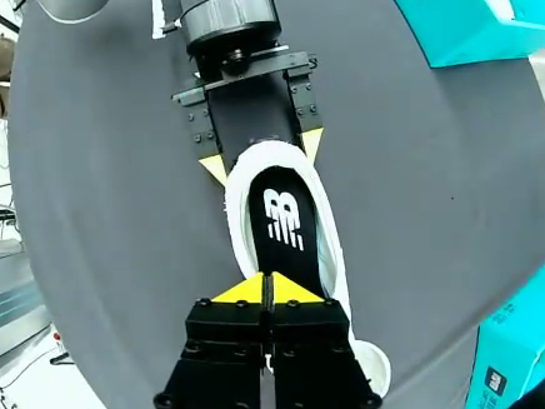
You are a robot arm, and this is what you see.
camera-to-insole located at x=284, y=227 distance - 236 mm
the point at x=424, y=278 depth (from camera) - 288 mm
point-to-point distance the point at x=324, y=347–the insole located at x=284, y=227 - 167 mm
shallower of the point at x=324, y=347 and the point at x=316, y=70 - the point at x=324, y=347
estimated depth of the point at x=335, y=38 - 265 mm
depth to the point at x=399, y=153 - 276 mm
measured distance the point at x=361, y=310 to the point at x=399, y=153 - 192 mm
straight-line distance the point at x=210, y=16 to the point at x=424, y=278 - 352 mm
